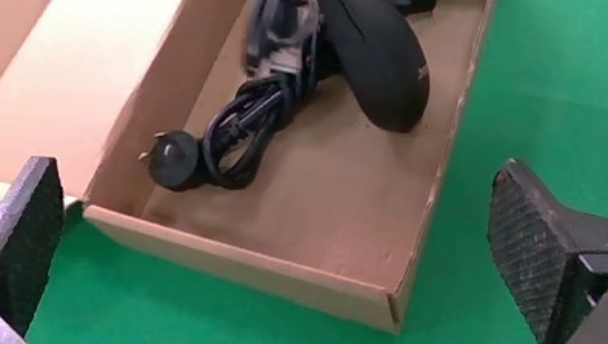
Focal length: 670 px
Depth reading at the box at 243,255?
It's 341 millimetres away.
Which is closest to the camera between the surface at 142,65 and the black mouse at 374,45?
The nearer one is the black mouse at 374,45.
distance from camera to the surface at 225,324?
The depth is 371 millimetres.
